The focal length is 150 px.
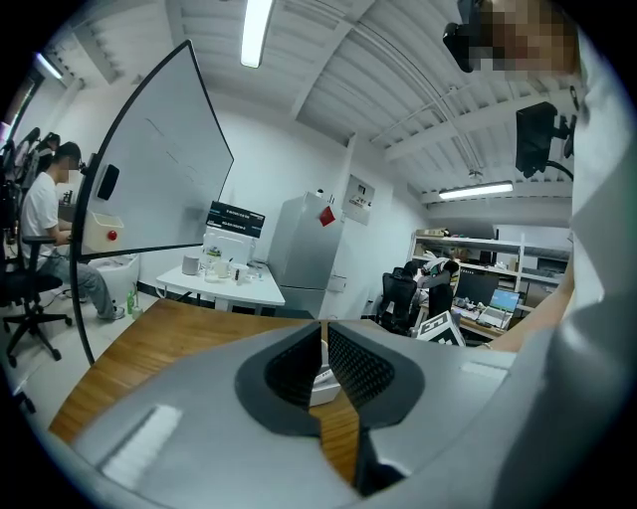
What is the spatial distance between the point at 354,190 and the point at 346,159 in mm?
521

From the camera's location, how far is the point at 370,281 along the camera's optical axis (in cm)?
227.3

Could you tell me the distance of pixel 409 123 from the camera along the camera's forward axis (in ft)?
4.663

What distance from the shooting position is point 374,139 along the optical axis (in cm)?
188.6

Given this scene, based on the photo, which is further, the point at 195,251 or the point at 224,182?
the point at 195,251

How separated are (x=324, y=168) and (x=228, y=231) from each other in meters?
1.612

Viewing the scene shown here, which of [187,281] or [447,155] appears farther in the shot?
[447,155]

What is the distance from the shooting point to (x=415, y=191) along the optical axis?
2842 mm

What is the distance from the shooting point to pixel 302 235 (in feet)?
4.145

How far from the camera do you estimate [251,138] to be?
4.900 feet

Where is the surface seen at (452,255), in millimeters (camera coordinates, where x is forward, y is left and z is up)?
(2293, -2503, -88)

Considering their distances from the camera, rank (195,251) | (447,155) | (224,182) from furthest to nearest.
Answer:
(447,155) > (195,251) > (224,182)

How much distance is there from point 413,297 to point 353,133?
2.589 m

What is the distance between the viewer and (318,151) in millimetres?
1860

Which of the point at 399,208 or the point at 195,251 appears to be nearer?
the point at 195,251

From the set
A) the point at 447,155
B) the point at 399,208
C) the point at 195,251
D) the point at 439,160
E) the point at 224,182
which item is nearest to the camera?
the point at 224,182

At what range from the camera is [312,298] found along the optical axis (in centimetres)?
143.8

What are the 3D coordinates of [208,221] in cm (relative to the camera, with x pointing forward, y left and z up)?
(80.8, 69.9, 19.0)

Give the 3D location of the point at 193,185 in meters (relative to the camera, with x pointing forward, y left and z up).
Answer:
(0.768, 0.831, 0.436)

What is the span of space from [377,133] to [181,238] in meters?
2.639

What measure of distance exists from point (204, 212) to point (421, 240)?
3.499 metres

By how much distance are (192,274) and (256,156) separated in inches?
61.87

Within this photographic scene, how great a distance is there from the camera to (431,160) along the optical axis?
1.884 m
